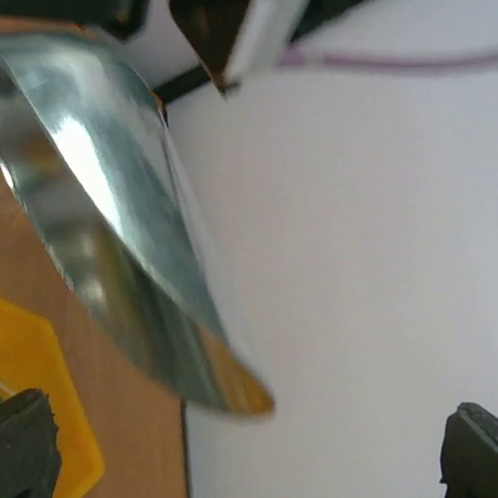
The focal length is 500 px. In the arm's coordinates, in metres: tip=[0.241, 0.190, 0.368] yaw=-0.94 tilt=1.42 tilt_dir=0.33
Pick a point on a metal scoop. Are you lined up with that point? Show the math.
Metal scoop: at (73, 122)
Where the gripper would land, going straight down: left of the picture
Error right in the picture ≈ -0.049 m (as if seen from straight overhead; perspective puts the point's pixel right of the landing spot)
Error up in the picture ≈ 0.050 m
Picture right, in the arm's axes = (cos(yaw), sin(yaw)) = (cos(-0.94), sin(-0.94)) = (0.590, -0.808)
Picture up, in the arm's axes = (-sin(yaw), cos(yaw)) = (0.808, 0.590)
Move = error right × picture right + error up × picture up = -0.049 × (0.590, -0.808) + 0.050 × (0.808, 0.590) = (0.011, 0.069) m
New position = tip + move = (0.241, 0.190) + (0.011, 0.069) = (0.252, 0.259) m
Length of the move = √(0.011² + 0.069²) = 0.070 m
Lined up (within 0.02 m)? 0.070 ≥ 0.02, so no
